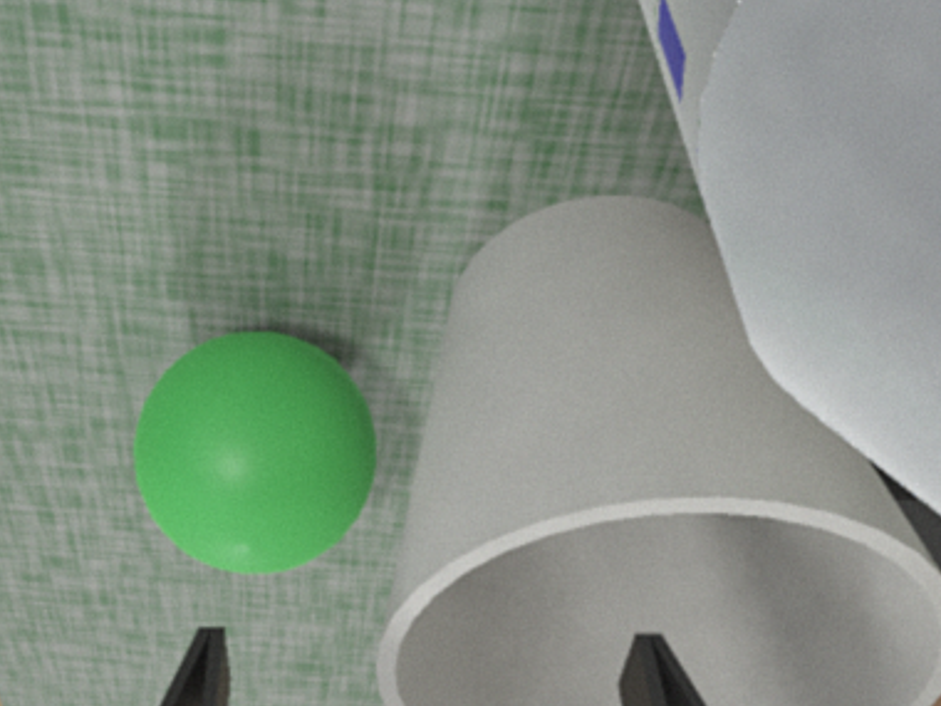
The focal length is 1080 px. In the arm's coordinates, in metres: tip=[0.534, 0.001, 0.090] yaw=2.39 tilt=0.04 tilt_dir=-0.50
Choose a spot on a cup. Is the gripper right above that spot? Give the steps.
Cup: at (635, 419)
Going straight down, the gripper lands at: (424, 149)
Gap right in the image ≈ 0.029 m
Gap up in the image ≈ 0.001 m
Image right, in the arm's axes = (cos(yaw), sin(yaw)) = (cos(2.39), sin(2.39)) = (-0.731, 0.683)
Image up, in the arm's axes = (-sin(yaw), cos(yaw)) = (-0.683, -0.731)
Move = gap right × image right + gap up × image up = 0.029 × (-0.731, 0.683) + 0.001 × (-0.683, -0.731) = (-0.022, 0.019) m
Goal = tip + move = (0.534, 0.001) + (-0.022, 0.019) = (0.512, 0.020) m
Length of the move = √((-0.022)² + 0.019²) = 0.029 m
Lined up (within 0.02 m)? 0.029 ≥ 0.02, so no
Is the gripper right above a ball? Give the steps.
Ball: at (256, 452)
Going straight down, the gripper lands at: (424, 149)
Gap right in the image ≈ -0.030 m
Gap up in the image ≈ -0.040 m
Image right, in the arm's axes = (cos(yaw), sin(yaw)) = (cos(2.39), sin(2.39)) = (-0.731, 0.683)
Image up, in the arm's axes = (-sin(yaw), cos(yaw)) = (-0.683, -0.731)
Move = gap right × image right + gap up × image up = -0.030 × (-0.731, 0.683) + (-0.040) × (-0.683, -0.731) = (0.049, 0.009) m
Goal = tip + move = (0.534, 0.001) + (0.049, 0.009) = (0.583, 0.010) m
Length of the move = √(0.049² + 0.009²) = 0.050 m
Lined up (within 0.02 m)? 0.050 ≥ 0.02, so no
